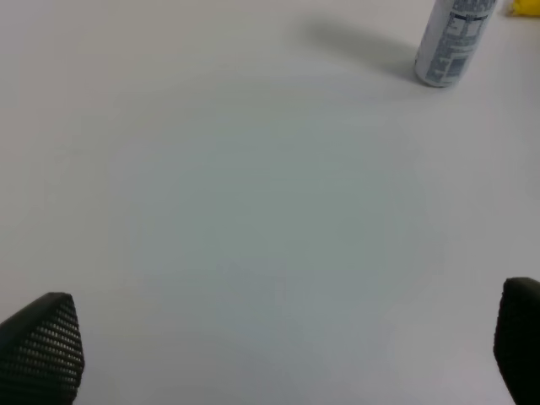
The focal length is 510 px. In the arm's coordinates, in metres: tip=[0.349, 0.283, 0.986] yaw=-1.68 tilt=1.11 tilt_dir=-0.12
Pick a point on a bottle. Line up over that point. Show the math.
Bottle: pixel (458, 21)
Spot straight below the gripper: below the image
Offset right in the image ≈ 0.162 m
Offset up in the image ≈ 0.340 m
Image right, in the arm's axes = (cos(yaw), sin(yaw)) = (cos(-1.68), sin(-1.68)) = (-0.109, -0.994)
Image up, in the arm's axes = (-sin(yaw), cos(yaw)) = (0.994, -0.109)
Move = offset right × image right + offset up × image up = 0.162 × (-0.109, -0.994) + 0.340 × (0.994, -0.109) = (0.320, -0.198) m
Goal = tip + move = (0.349, 0.283) + (0.320, -0.198) = (0.669, 0.085) m
Length of the move = √(0.320² + (-0.198)²) = 0.376 m
Lined up before moving (within 0.02 m)? 0.376 ≥ 0.02, so no
